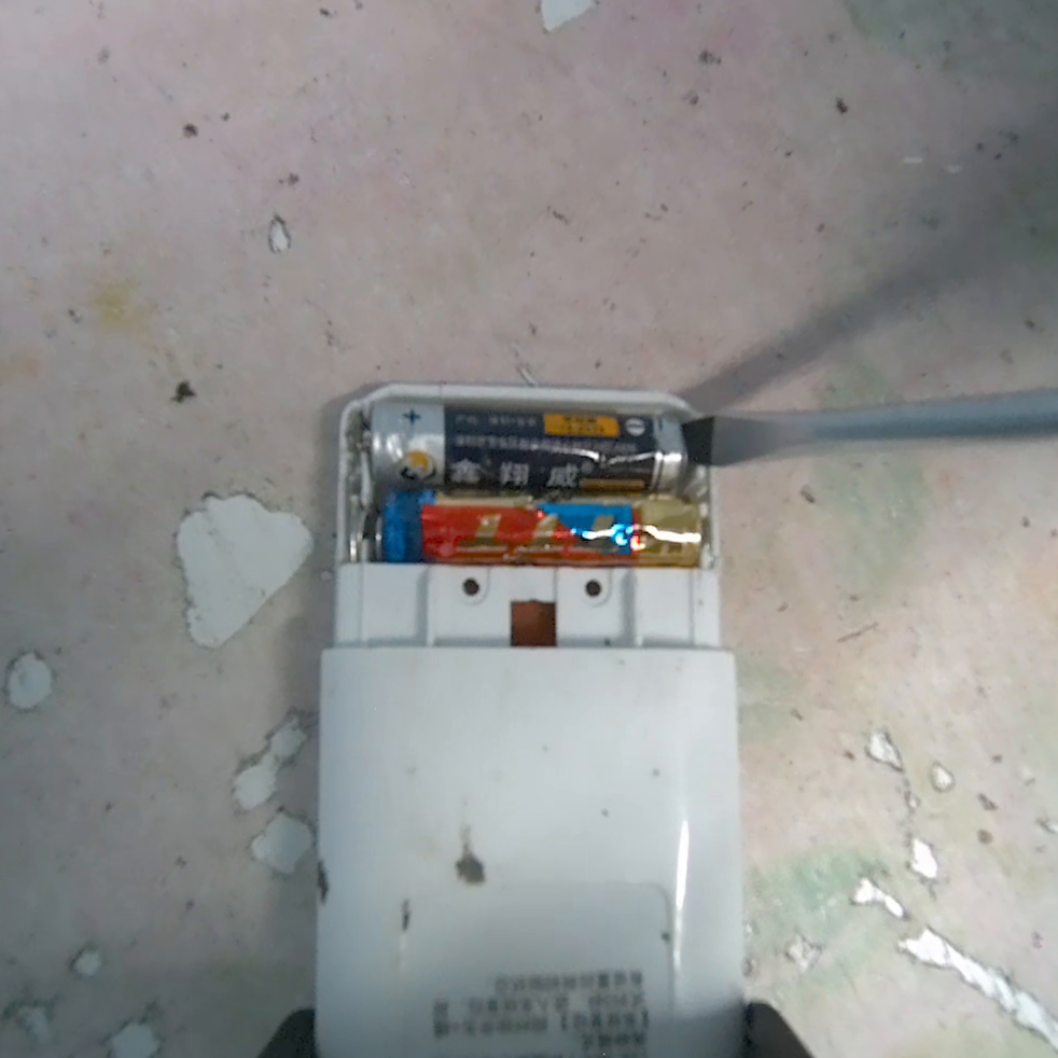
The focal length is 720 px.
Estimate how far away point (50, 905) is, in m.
0.098
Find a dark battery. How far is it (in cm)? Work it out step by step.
Position in the image: (435, 445)
Edges: (370, 444), (686, 455)
Apparent size = sqrt((686 - 370)^2 + (455 - 444)^2) = 316 px
Actual size: about 4.3 cm
Distance from the camera = focal length * actual size / apparent size = 720 * 4.3 / 316 = 9.8 cm
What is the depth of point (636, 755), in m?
0.089
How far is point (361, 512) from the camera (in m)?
0.098
